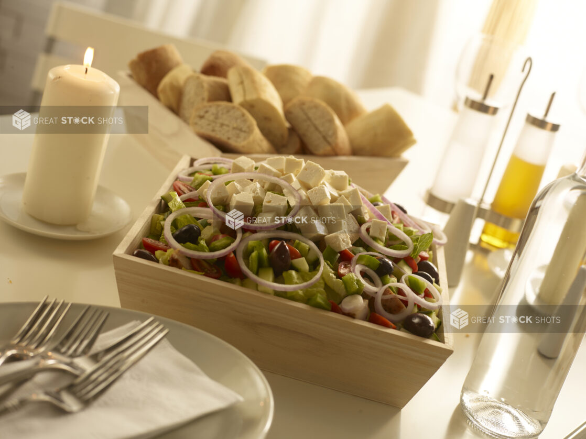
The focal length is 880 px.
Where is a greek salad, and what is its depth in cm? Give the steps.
Pixel: (299, 240)
Endpoints: (163, 200), (437, 280)
Size in pixels = sqrt((437 - 163)^2 + (280 - 200)^2) = 285 px
Physical size: about 21.4 cm
Depth = focal length * physical size / size in pixels = 880 * 21.4 / 285 = 66.1 cm
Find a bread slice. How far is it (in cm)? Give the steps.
Pixel: (229, 128)
Endpoints: (193, 110), (274, 151)
Size in pixels = sqrt((274 - 193)^2 + (151 - 110)^2) = 91 px
Physical size: about 9.0 cm
Depth = focal length * physical size / size in pixels = 880 * 9.0 / 91 = 87.0 cm
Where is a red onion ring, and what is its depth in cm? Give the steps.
Pixel: (256, 176)
Endpoints: (208, 187), (300, 207)
Size in pixels = sqrt((300 - 208)^2 + (207 - 187)^2) = 94 px
Physical size: about 7.2 cm
Depth = focal length * physical size / size in pixels = 880 * 7.2 / 94 = 67.4 cm
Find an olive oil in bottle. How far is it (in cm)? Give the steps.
Pixel: (520, 179)
Endpoints: (493, 247), (552, 95)
Size in pixels = sqrt((552 - 493)^2 + (247 - 95)^2) = 163 px
Physical size: about 16.3 cm
Depth = focal length * physical size / size in pixels = 880 * 16.3 / 163 = 88.0 cm
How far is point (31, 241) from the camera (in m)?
0.701
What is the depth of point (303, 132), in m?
0.939
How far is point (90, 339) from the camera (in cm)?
55.8
